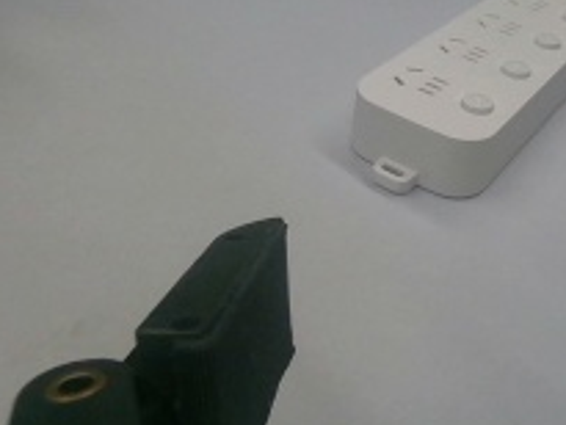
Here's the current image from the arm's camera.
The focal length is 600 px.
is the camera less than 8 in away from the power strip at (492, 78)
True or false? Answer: false
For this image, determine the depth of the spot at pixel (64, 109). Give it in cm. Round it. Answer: 30
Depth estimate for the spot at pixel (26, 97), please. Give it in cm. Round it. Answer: 31
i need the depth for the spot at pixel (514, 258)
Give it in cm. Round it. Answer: 23
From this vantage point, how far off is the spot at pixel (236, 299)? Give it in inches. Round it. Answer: 3
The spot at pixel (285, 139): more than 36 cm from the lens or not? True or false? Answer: false
